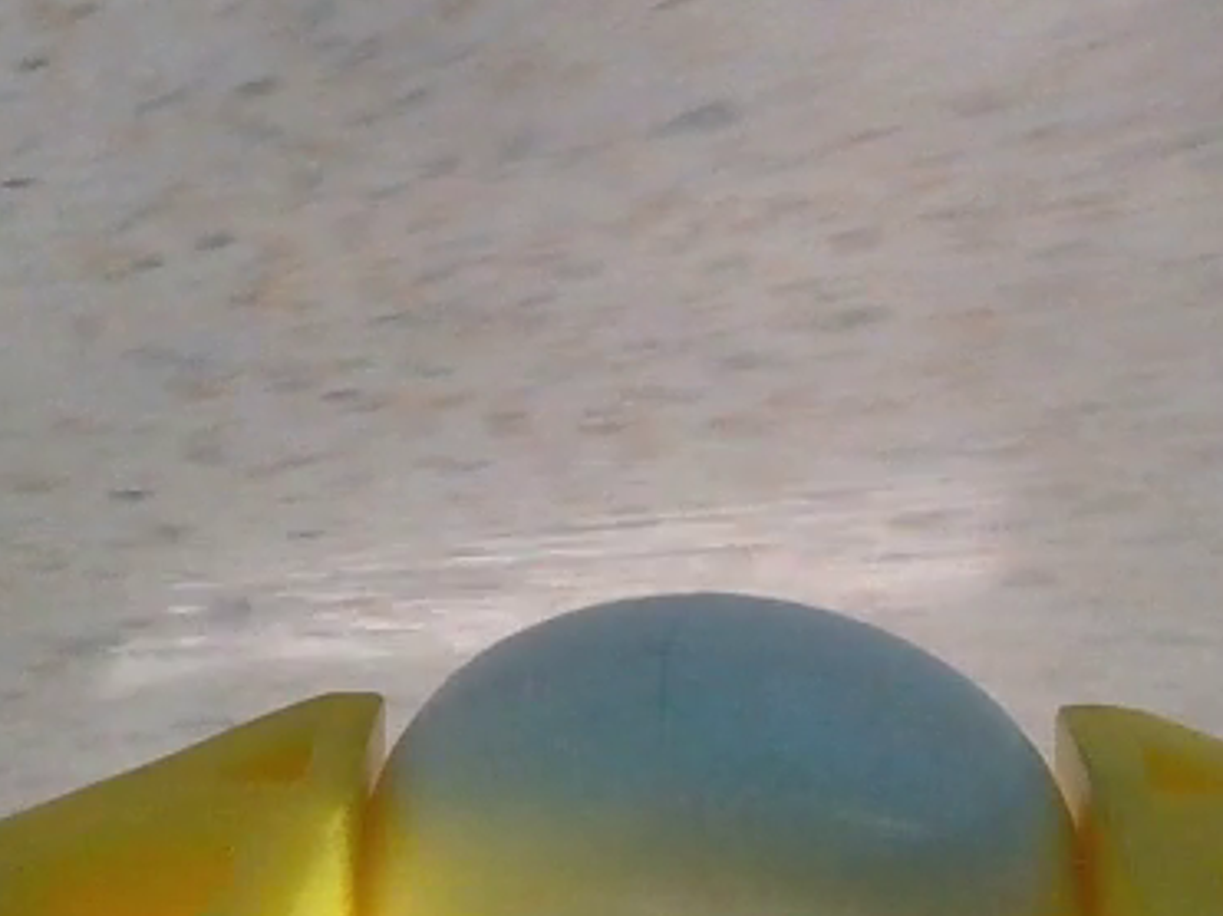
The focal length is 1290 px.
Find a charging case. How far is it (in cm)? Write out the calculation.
Position in the image: (723, 818)
Edge pixels: (374, 845), (1073, 845)
Size in the image = 1073 - 374 = 699 px
Real size ≈ 4.4 cm
Depth = focal length · real size / size in the image = 1290 · 4.4 / 699 = 8.1 cm
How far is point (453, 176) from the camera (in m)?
0.171
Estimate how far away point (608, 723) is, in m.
0.079
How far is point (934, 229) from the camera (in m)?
0.191
